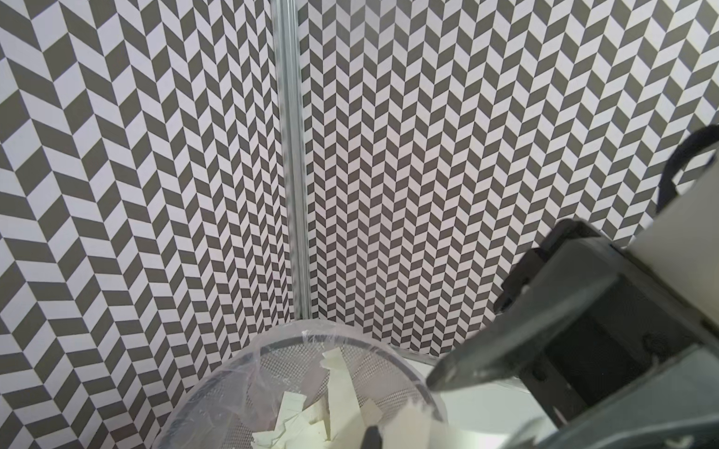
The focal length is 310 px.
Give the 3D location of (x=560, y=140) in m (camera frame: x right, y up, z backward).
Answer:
(0.326, 0.127, -0.511)

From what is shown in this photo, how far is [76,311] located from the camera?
308 mm

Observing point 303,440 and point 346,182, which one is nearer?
point 303,440

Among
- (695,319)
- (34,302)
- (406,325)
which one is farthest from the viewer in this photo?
(406,325)

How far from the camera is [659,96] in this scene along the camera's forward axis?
455mm

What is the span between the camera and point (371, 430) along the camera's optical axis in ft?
0.27

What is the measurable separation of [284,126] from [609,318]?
56.2cm

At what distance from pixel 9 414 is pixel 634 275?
1.509ft

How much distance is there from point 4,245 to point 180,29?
0.871 feet

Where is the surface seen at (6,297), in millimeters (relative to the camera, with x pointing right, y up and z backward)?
(-291, -58, -260)

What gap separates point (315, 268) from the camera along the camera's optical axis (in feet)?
2.41

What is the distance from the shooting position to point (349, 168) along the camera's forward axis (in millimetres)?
623

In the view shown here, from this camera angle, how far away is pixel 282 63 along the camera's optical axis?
550 millimetres

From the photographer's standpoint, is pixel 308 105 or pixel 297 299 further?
pixel 297 299

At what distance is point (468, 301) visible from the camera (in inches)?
25.90

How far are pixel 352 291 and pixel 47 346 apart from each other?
1.716ft

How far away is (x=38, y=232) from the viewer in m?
0.28

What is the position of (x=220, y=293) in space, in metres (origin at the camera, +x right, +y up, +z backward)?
(-0.222, -0.107, -0.497)

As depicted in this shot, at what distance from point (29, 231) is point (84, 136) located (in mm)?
90

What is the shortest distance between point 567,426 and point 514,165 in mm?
521

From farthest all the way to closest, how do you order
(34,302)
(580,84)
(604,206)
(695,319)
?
(604,206)
(580,84)
(34,302)
(695,319)

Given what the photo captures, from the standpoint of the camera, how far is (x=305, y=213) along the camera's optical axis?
678mm

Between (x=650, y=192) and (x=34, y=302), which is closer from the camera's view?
(x=34, y=302)
